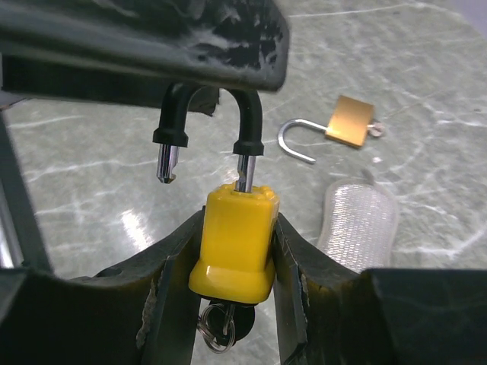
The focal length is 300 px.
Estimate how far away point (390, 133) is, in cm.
41.6
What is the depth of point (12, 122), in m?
0.428
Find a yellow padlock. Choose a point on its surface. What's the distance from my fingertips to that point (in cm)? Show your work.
Where the fingertips would meet: at (238, 217), depth ≈ 14.9 cm
Yellow padlock: at (233, 270), depth ≈ 9.7 cm
Ahead = object depth - fingertip depth = 9.7 - 14.9 = -5.2 cm
Right of the fingertips ≈ 0.0 cm
Down from the fingertips ≈ 1.1 cm
Straight-line distance = √(ahead² + right² + down²) = √((-5.2)² + 0.0² + 1.1²) = 5.3 cm
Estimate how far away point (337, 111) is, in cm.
41.2
